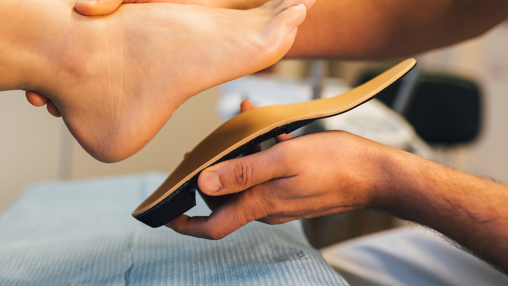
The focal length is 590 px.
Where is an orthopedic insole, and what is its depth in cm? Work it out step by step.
Position in the image: (250, 137)
Edge pixels: (132, 213), (413, 61)
Size in pixels = √((413 − 132)² + (213 − 61)²) = 319 px
True size ≈ 26.4 cm
Distance from the camera = focal length × true size / size in pixels = 590 × 26.4 / 319 = 48.8 cm
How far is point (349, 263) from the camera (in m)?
0.627
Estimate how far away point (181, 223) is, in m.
0.485
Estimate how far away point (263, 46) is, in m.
0.506
